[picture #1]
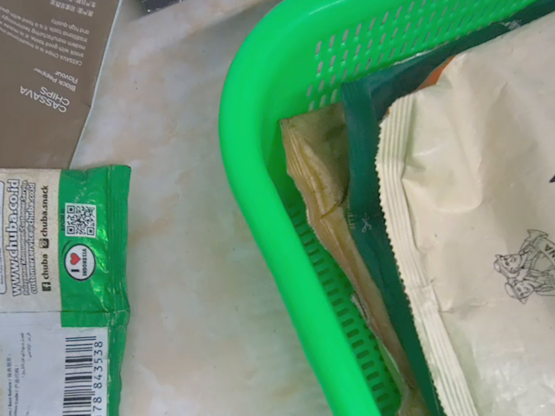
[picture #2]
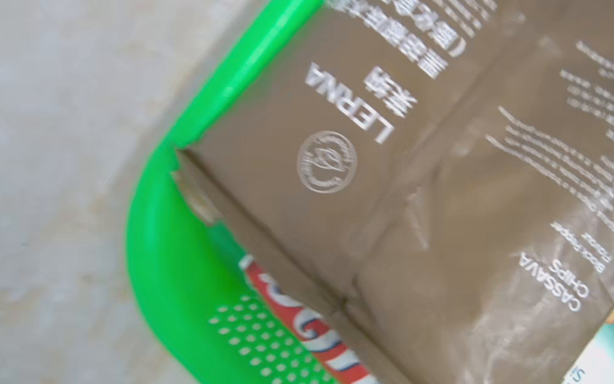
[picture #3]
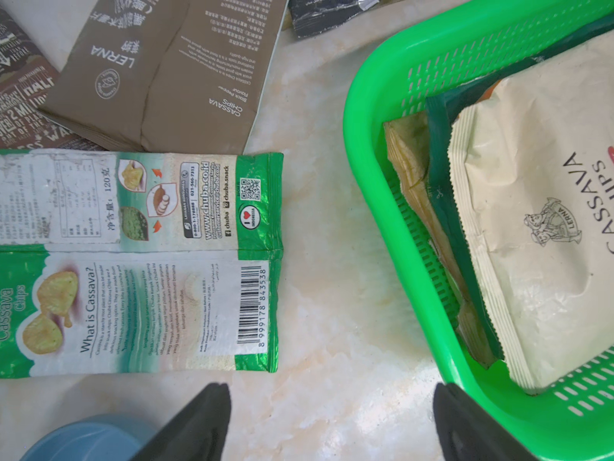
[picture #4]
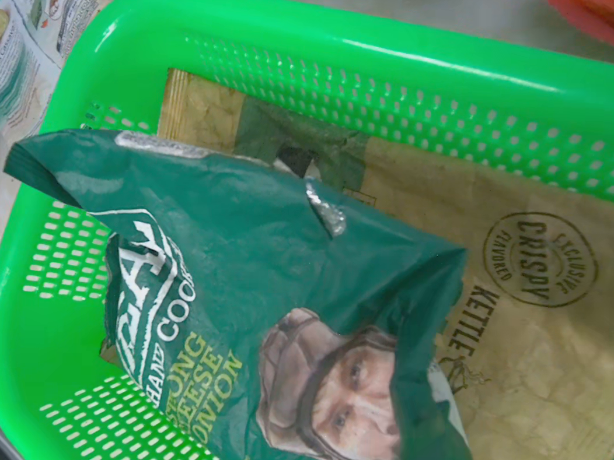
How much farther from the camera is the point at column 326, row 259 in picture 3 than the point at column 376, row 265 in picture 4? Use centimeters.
8.6 cm
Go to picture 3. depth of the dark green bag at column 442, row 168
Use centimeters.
18.7 cm
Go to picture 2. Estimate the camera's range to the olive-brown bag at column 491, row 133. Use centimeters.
16.1 cm
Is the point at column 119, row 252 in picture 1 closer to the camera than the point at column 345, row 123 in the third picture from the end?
nope
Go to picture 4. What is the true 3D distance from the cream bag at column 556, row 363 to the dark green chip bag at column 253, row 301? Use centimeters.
14.1 cm
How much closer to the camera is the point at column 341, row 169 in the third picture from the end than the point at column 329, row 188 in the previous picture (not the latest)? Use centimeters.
8.2 cm
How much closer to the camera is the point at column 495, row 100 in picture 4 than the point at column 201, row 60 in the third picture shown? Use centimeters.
8.9 cm
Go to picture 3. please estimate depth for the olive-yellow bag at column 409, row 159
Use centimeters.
20.3 cm
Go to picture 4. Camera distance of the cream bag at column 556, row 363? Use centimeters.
19.3 cm
